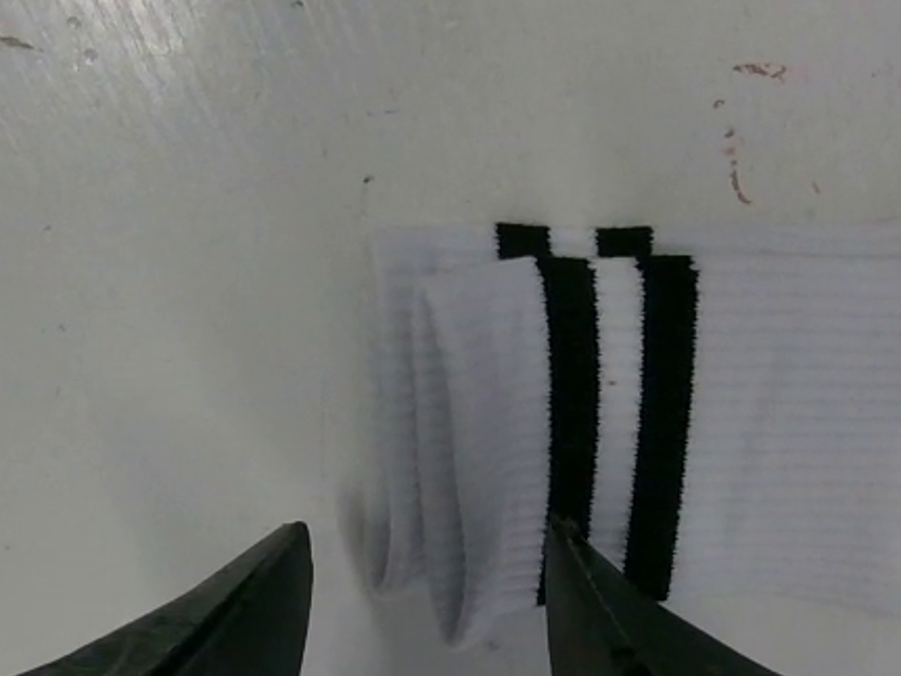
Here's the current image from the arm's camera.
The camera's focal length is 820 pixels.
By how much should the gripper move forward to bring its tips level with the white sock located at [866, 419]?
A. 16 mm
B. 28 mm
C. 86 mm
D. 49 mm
B
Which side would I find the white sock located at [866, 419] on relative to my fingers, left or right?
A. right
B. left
A
